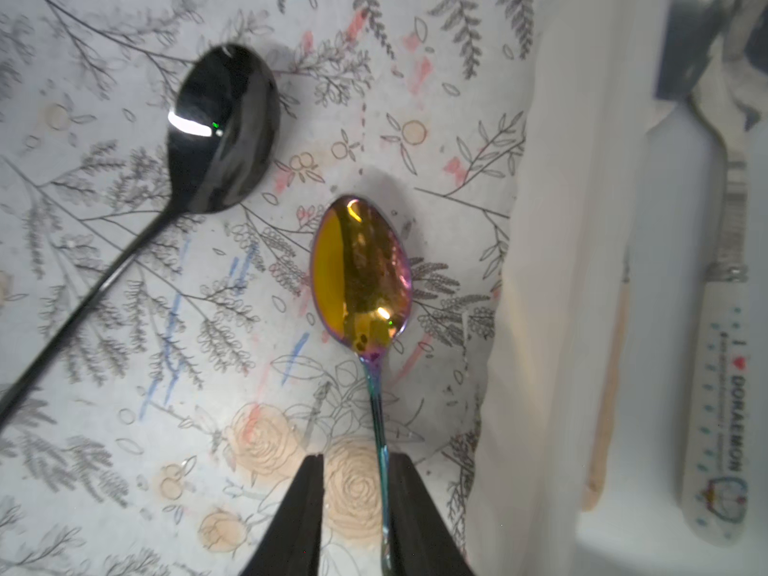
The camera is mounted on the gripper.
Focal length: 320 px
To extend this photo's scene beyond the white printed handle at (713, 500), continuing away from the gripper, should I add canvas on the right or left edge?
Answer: right
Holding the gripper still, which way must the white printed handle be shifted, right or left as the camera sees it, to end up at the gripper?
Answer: left
